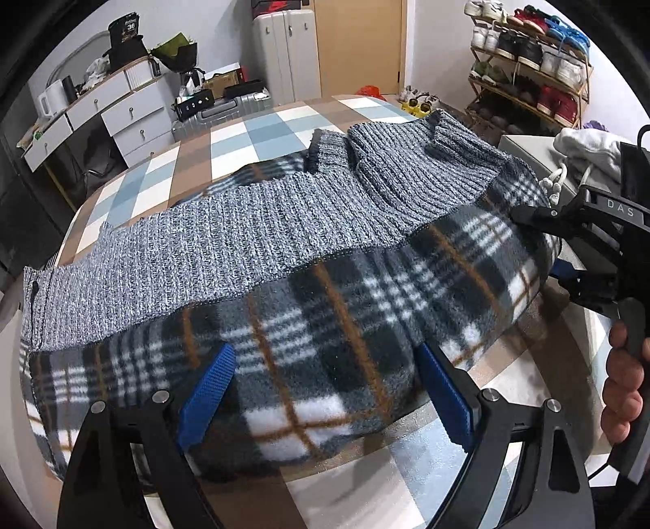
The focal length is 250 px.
From the viewpoint of this photo, the point at x=205, y=292 is 14.1 cm away.
The point at x=397, y=379 sits 10.8 cm from the camera.
The point at x=205, y=292 and the point at x=397, y=379 are 11.8 cm apart.
The distance between the lens and the point at x=440, y=307 is 12.8 cm.
For the point at x=478, y=375 versus the point at x=347, y=490, closer to the camera is the point at x=347, y=490.
Of the point at x=271, y=324 and the point at x=163, y=412, the lower depth value goes to the point at x=163, y=412.
